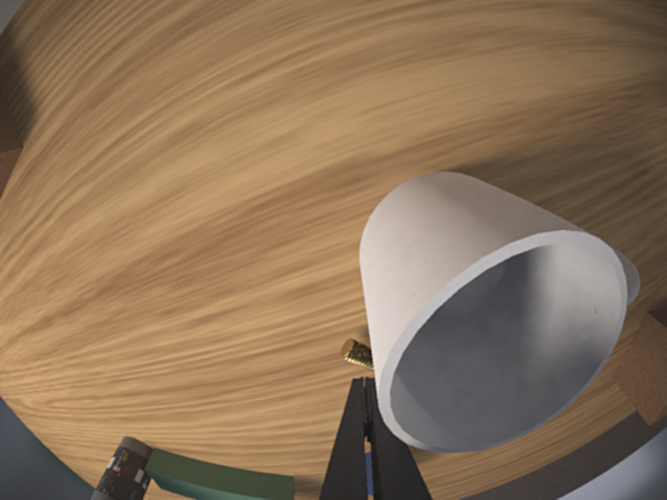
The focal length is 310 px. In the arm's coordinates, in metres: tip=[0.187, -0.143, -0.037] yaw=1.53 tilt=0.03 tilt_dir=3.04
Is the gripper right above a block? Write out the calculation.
Block: at (215, 479)
Where the gripper would land: (360, 355)
Error right in the picture ≈ -0.128 m
Error up in the picture ≈ -0.170 m
Picture right, in the arm's axes = (cos(yaw), sin(yaw)) = (cos(1.53), sin(1.53)) = (0.041, 0.999)
Picture up, in the arm's axes = (-sin(yaw), cos(yaw)) = (-0.999, 0.041)
Move = error right · picture right + error up · picture up = -0.128 · (0.041, 0.999) + (-0.170) · (-0.999, 0.041) = (0.165, -0.135) m
Target = tip + move = (0.187, -0.143) + (0.165, -0.135) = (0.352, -0.278) m
Distance to move = √(0.165² + (-0.135)²) = 0.213 m
Lined up (within 0.02 m)? 0.213 ≥ 0.02, so no
